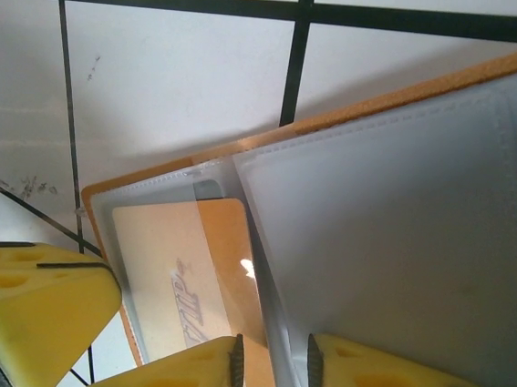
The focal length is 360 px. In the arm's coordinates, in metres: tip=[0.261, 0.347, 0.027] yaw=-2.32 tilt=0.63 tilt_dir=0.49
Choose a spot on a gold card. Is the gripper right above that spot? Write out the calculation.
Gold card: pixel (172, 272)
Where the gripper would land: (287, 343)
Offset right in the image ≈ -0.041 m
Offset up in the image ≈ 0.013 m
Image right, in the arm's axes = (cos(yaw), sin(yaw)) = (cos(-2.32), sin(-2.32)) = (-0.681, -0.732)
Image up, in the arm's axes = (-sin(yaw), cos(yaw)) = (0.732, -0.681)
Move = offset right × image right + offset up × image up = -0.041 × (-0.681, -0.732) + 0.013 × (0.732, -0.681) = (0.037, 0.021) m
Goal = tip + move = (0.261, 0.347) + (0.037, 0.021) = (0.298, 0.368) m
Length of the move = √(0.037² + 0.021²) = 0.043 m
Lined up (within 0.02 m)? 0.043 ≥ 0.02, so no
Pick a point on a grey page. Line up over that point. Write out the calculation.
Grey page: pixel (414, 245)
Where the gripper would land: (287, 343)
Offset right in the image ≈ 0.029 m
Offset up in the image ≈ 0.033 m
Image right, in the arm's axes = (cos(yaw), sin(yaw)) = (cos(-2.32), sin(-2.32)) = (-0.681, -0.732)
Image up, in the arm's axes = (-sin(yaw), cos(yaw)) = (0.732, -0.681)
Move = offset right × image right + offset up × image up = 0.029 × (-0.681, -0.732) + 0.033 × (0.732, -0.681) = (0.004, -0.044) m
Goal = tip + move = (0.261, 0.347) + (0.004, -0.044) = (0.265, 0.303) m
Length of the move = √(0.004² + (-0.044)²) = 0.044 m
Lined up before the move (within 0.02 m)? 0.044 ≥ 0.02, so no
